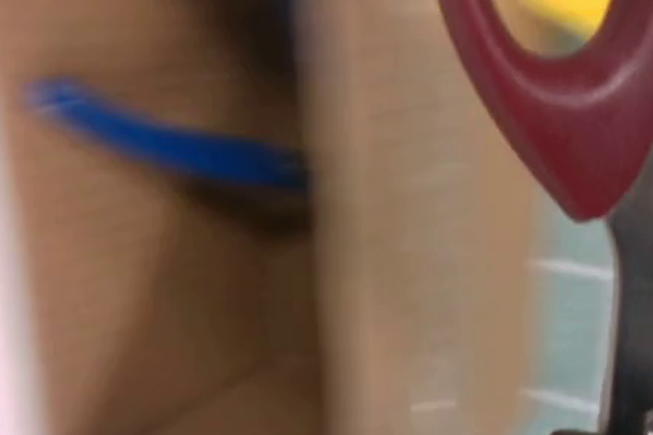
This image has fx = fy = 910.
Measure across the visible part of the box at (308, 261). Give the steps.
Actual size ≈ 14.6 cm
Endpoints: (29, 294), (533, 235)
Apparent size = √((533 - 29)² + (294 - 235)²) = 507 px
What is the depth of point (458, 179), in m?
0.220
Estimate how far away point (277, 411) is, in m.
0.315
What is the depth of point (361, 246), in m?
0.189
